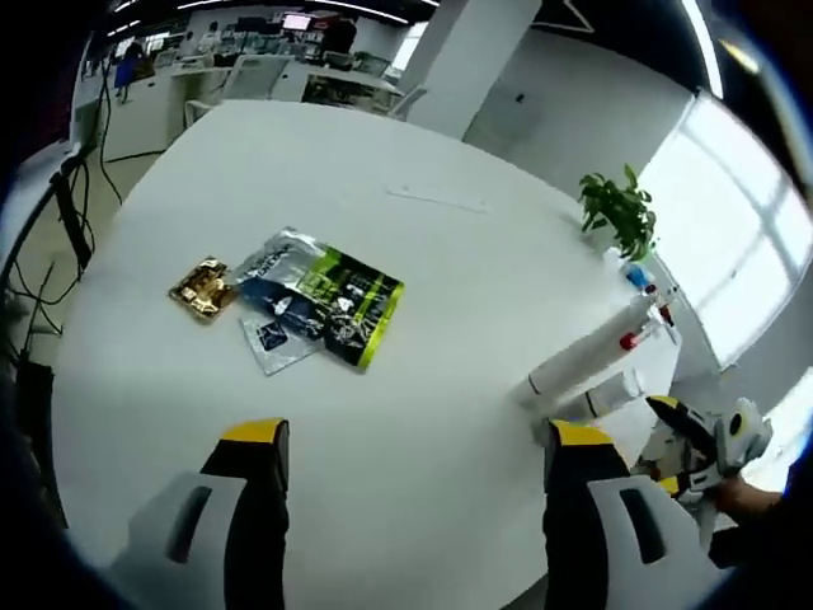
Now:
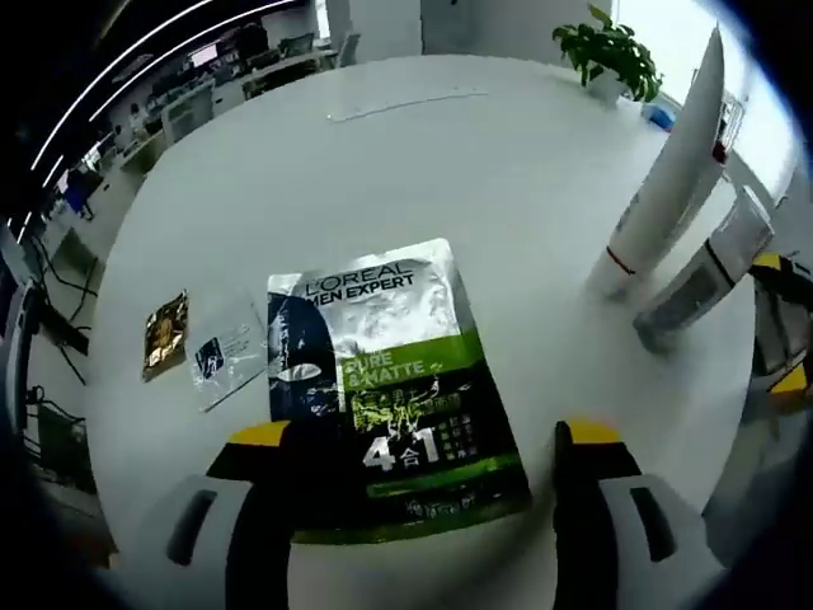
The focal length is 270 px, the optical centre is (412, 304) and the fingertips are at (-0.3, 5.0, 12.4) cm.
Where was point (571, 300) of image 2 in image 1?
[493, 399]
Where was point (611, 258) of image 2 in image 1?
[529, 382]
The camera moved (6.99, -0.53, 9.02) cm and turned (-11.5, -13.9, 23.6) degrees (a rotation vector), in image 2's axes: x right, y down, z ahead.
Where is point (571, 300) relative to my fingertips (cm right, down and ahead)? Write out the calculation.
Same point in image 1: (493, 399)
Lens distortion: too large to triangulate
Depth: about 14.3 cm
Right of the camera: about 9.6 cm
Down from the camera: about -0.3 cm
From the fingertips = (right, down, depth) - fingertips = (9.6, -0.3, 14.3) - (-0.3, 5.0, 12.4) = (9.9, -5.3, 1.9) cm
Is that point where the fingertips would close? no
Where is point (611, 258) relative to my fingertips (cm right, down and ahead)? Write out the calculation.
Same point in image 1: (529, 382)
Lens distortion: too large to triangulate
Depth: about 13.0 cm
Right of the camera: about 12.2 cm
Down from the camera: about -2.8 cm
From the fingertips = (right, down, depth) - fingertips = (12.2, -2.8, 13.0) - (-0.3, 5.0, 12.4) = (12.5, -7.8, 0.6) cm
Is that point where the fingertips would close? no
